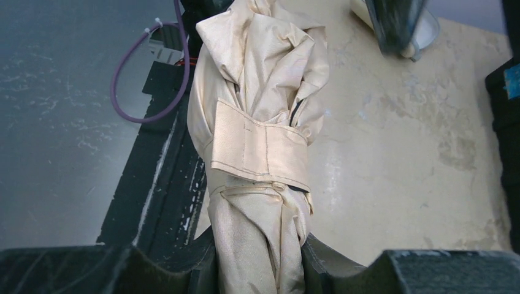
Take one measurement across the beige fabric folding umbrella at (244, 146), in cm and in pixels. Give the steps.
True size ~ 5.6 cm
Opposite edges: (193, 141), (306, 152)
Size in the image = sqrt((306 - 193)**2 + (152 - 141)**2) = 114 px
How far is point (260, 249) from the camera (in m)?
0.095
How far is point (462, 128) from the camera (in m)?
0.527
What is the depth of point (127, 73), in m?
0.442
